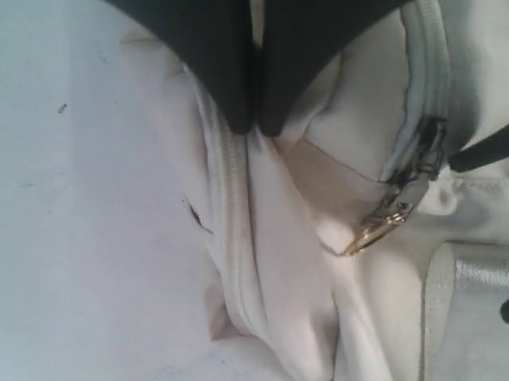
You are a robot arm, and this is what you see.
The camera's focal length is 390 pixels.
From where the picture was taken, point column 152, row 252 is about 25.3 cm away.
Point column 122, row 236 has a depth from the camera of 25.2 cm.
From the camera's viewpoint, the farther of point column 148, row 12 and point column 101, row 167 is point column 101, row 167.
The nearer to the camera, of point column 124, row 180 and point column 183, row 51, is point column 183, row 51.
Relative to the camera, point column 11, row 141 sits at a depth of 24.7 cm.
